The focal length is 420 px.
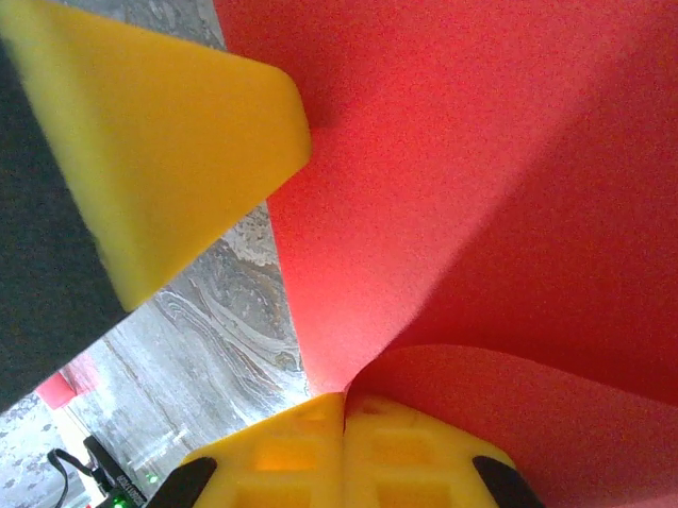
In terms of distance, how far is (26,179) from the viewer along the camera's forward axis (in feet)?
0.142

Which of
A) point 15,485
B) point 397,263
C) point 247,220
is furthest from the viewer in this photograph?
point 15,485

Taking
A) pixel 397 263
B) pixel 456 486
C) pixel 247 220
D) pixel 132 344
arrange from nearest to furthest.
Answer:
1. pixel 456 486
2. pixel 397 263
3. pixel 247 220
4. pixel 132 344

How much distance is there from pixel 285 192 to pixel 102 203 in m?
0.047

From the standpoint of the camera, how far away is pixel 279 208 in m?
0.093

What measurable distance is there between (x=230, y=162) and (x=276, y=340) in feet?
0.225

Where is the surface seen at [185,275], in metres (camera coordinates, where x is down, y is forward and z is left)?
(0.007, 0.138, 0.051)

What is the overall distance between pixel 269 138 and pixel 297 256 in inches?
1.42

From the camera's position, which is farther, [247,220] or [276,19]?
[247,220]

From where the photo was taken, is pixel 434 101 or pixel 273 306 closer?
pixel 434 101

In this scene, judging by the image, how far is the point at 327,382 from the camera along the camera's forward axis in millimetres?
107

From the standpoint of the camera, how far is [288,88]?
68mm

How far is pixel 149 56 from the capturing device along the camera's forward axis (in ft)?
0.161

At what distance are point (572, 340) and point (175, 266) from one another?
2.24 inches

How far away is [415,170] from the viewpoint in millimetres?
67

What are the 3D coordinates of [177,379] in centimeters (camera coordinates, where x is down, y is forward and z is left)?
(5.6, 18.4, 7.2)

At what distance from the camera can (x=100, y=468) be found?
0.423 meters

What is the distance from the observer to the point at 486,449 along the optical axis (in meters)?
0.066

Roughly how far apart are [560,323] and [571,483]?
0.026m

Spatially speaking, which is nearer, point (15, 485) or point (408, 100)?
point (408, 100)

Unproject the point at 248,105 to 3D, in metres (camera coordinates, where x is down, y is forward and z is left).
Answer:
(-0.022, 0.061, 0.013)

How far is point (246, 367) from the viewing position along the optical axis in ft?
0.440

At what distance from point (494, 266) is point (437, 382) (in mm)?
25
